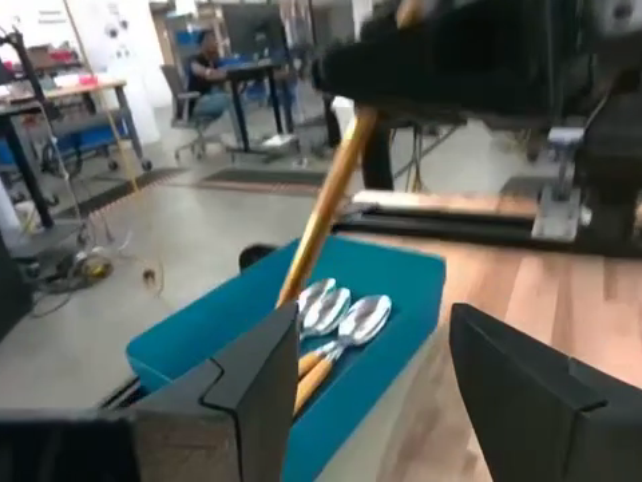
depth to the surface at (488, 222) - 23.8 in.
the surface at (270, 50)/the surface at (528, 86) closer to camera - The surface at (528, 86).
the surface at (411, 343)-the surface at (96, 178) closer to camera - The surface at (411, 343).
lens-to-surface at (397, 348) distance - 14.3 in.
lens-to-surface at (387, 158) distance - 76.0 in.
